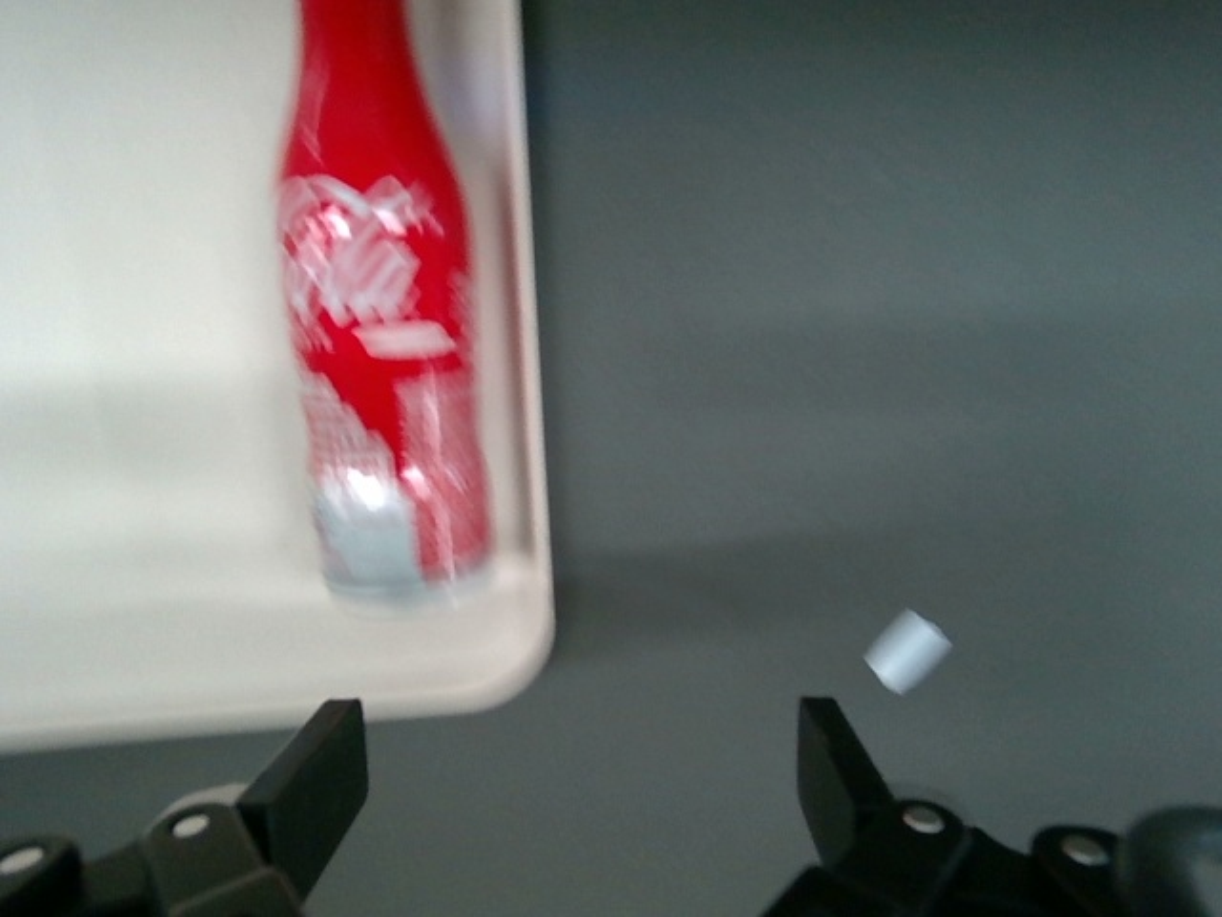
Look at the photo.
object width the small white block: 30 millimeters
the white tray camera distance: 247 millimeters
